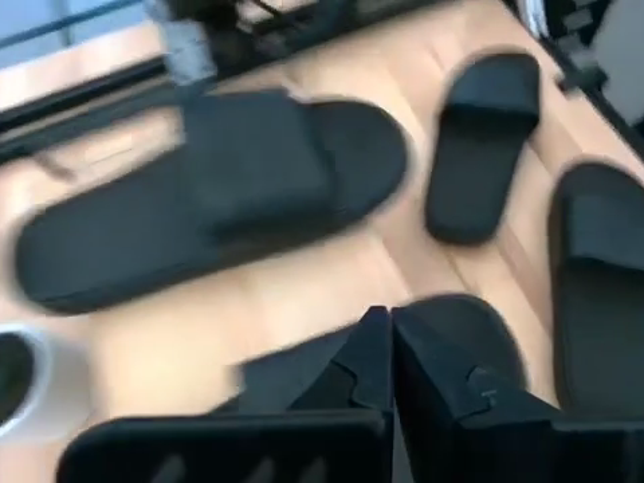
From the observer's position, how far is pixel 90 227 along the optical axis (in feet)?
0.91

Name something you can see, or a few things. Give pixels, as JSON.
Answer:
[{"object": "slide", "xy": [454, 341]}]

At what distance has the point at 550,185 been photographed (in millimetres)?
427

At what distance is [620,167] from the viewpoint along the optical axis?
0.42 m

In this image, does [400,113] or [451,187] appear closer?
[451,187]

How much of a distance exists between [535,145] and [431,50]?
18.2 centimetres

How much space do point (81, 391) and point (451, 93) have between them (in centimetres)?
46.0

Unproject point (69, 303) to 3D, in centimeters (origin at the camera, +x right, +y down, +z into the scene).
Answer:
(-14.7, 3.6, 26.1)

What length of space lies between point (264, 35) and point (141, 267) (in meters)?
0.39

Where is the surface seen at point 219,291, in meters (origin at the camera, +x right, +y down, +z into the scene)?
(-0.102, 0.050, 0.440)

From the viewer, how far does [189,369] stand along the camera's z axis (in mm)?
412

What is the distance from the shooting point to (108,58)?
0.61 metres

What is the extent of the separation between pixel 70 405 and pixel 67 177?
0.27 metres

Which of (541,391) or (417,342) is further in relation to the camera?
(541,391)

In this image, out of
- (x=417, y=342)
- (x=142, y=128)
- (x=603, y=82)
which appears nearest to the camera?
(x=417, y=342)

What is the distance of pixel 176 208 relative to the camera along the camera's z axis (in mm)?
275

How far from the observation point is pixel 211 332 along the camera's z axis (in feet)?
1.39

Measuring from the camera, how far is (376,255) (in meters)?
0.43
